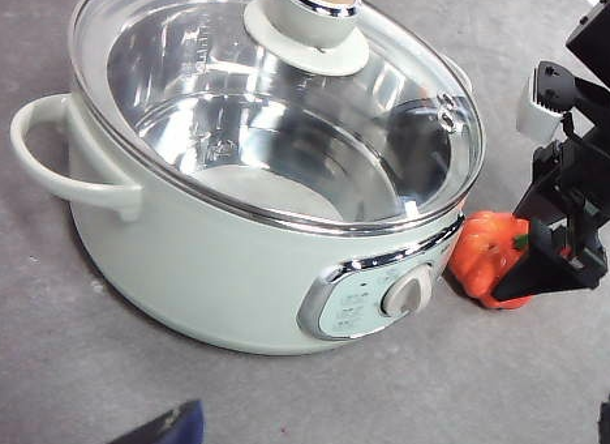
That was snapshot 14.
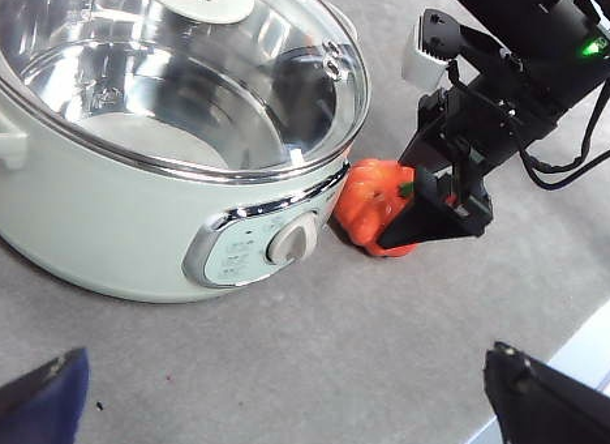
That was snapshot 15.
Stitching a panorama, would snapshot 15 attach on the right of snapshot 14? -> yes
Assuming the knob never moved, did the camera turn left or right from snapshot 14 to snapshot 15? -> right
